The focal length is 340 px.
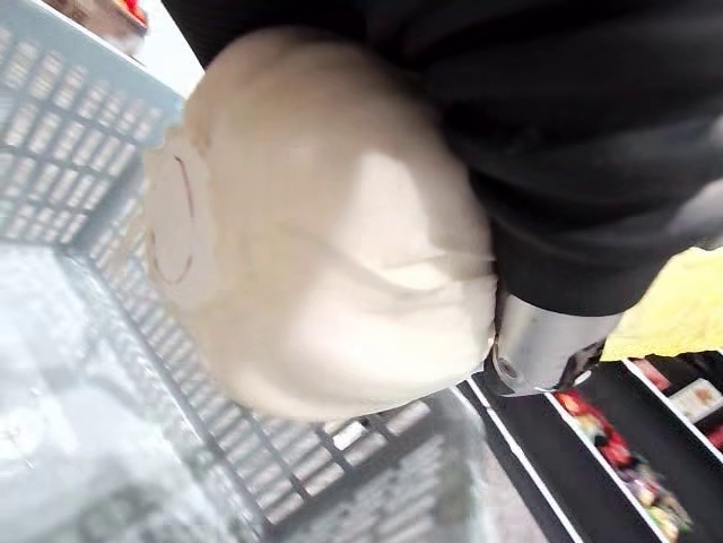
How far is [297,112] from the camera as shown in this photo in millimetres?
79

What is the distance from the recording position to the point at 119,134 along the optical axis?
10.43 inches

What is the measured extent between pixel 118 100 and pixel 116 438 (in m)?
0.246

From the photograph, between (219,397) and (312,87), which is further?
(219,397)

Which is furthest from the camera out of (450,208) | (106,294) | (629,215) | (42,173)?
(106,294)

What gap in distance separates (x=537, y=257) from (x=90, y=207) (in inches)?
14.30

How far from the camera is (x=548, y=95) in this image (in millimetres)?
53

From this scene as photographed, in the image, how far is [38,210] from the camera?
270 millimetres

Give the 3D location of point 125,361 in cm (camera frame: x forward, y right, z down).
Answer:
(29.4, -21.0, 6.8)

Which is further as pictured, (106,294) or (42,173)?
(106,294)

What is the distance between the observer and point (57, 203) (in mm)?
275

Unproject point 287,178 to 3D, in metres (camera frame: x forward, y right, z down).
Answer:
(0.081, -0.020, -0.024)

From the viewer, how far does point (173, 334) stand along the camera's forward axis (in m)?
0.312

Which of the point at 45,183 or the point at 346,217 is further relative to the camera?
the point at 45,183

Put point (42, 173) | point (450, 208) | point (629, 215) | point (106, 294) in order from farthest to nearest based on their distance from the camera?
point (106, 294)
point (42, 173)
point (450, 208)
point (629, 215)

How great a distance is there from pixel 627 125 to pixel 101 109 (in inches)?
12.40

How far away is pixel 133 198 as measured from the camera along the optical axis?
30.2cm

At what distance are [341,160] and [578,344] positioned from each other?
0.069 meters

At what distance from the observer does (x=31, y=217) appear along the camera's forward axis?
270 mm

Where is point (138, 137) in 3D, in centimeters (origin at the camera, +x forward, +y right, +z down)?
(27.8, -18.9, -11.7)

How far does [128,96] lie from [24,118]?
0.209 ft

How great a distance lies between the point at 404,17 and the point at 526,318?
66 millimetres

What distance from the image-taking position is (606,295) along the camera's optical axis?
7.1 centimetres
